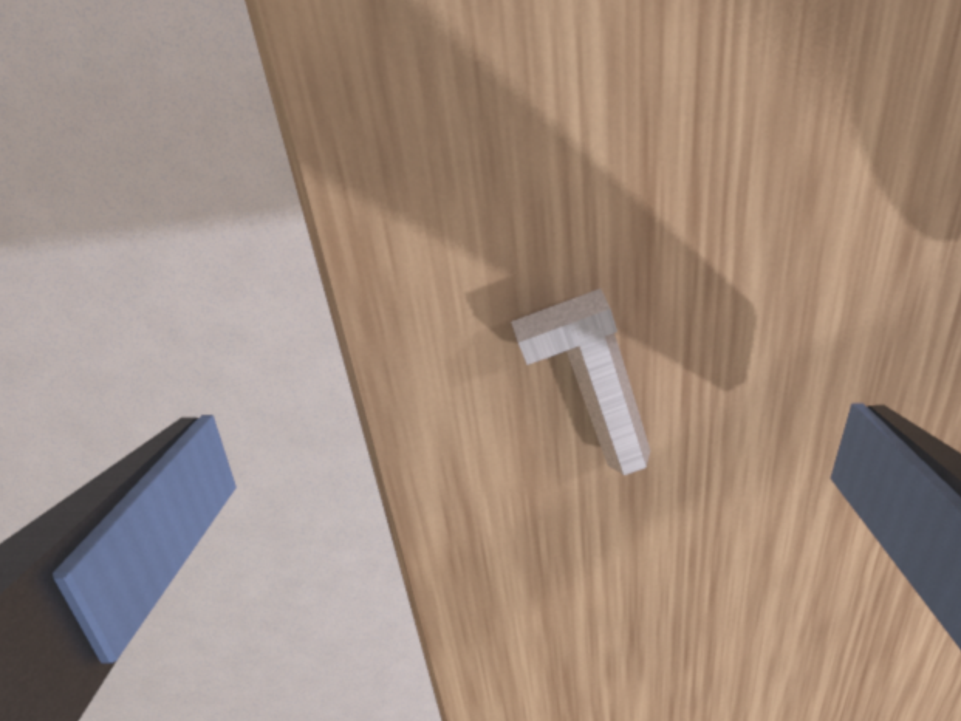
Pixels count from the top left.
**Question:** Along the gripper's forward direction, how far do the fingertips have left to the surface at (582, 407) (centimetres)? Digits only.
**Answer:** 0.8

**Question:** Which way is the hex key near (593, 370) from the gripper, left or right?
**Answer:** right

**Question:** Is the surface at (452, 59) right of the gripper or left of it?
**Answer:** left

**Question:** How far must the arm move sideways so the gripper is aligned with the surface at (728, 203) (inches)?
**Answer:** right: 1.2

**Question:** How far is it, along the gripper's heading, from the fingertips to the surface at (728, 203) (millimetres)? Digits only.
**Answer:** 11

